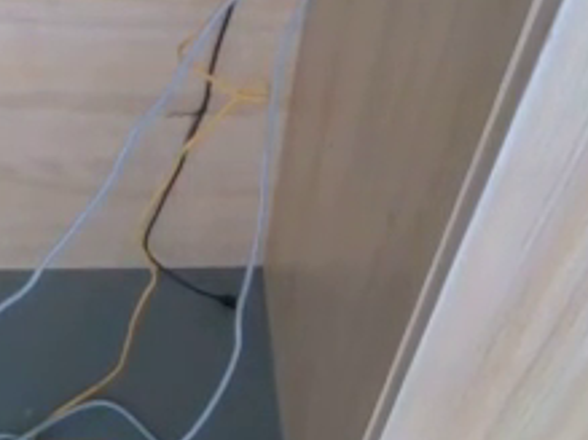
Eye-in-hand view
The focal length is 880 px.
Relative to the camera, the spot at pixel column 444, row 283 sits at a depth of 58.2 centimetres.
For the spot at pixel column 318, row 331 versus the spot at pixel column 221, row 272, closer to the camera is the spot at pixel column 318, row 331.
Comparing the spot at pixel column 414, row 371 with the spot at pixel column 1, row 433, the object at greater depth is the spot at pixel column 1, row 433.
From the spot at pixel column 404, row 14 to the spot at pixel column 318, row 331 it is 38.2 centimetres.
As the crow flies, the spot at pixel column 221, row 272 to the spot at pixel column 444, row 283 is 73.1 centimetres.
